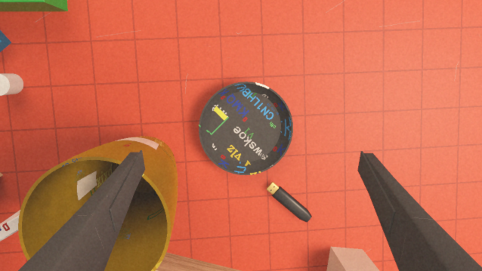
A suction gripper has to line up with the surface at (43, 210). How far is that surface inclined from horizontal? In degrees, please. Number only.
87

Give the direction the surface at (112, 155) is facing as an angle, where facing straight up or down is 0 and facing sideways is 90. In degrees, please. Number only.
90

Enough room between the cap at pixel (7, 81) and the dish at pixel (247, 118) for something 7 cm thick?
yes

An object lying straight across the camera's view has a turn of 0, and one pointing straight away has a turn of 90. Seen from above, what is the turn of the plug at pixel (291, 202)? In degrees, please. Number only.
41

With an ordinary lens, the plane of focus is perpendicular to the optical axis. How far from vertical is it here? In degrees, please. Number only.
78

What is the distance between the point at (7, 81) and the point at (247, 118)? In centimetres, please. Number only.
17

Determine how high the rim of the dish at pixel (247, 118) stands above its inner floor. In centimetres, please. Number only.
1

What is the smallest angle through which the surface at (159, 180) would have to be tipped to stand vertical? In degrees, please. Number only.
1

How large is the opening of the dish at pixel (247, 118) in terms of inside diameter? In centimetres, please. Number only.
7

